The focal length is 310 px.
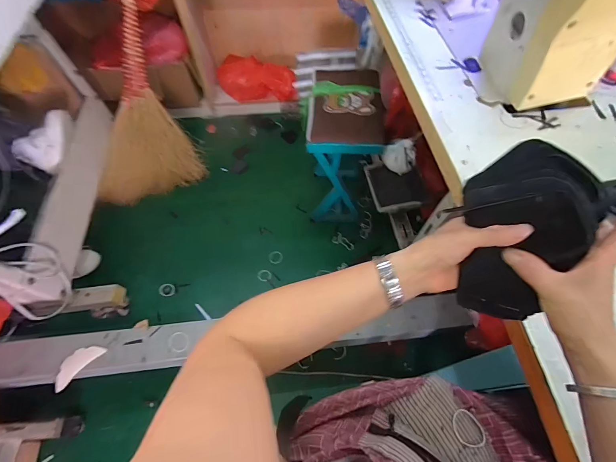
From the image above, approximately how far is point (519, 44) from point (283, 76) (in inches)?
48.27

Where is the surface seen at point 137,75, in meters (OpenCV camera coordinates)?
(-0.704, -0.641, 1.294)

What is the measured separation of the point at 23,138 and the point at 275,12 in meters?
1.355

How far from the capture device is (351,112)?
1.007 metres

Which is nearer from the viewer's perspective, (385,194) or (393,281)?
(393,281)

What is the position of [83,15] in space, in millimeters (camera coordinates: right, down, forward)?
(-1144, -1103, 1609)

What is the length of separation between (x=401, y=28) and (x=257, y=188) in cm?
91.6

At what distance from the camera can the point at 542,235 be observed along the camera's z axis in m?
0.262

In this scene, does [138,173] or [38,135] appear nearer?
[38,135]

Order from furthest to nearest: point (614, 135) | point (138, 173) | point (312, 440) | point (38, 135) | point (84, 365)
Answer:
point (138, 173)
point (38, 135)
point (84, 365)
point (614, 135)
point (312, 440)

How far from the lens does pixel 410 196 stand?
1357 millimetres

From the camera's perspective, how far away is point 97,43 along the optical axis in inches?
67.20

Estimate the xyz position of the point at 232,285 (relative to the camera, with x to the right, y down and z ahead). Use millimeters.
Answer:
(-298, 217, 1227)

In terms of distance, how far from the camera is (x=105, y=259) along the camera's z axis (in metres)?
1.330

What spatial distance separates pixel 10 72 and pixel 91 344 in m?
1.056

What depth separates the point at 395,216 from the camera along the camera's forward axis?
1370mm

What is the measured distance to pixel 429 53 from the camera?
721 mm

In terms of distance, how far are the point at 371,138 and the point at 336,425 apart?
877 millimetres

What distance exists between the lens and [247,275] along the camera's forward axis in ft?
4.071

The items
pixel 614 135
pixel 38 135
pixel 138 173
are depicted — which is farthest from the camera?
pixel 138 173

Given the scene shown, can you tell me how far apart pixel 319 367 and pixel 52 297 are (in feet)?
2.920

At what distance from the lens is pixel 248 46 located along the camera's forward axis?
1805 millimetres

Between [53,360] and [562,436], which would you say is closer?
[562,436]
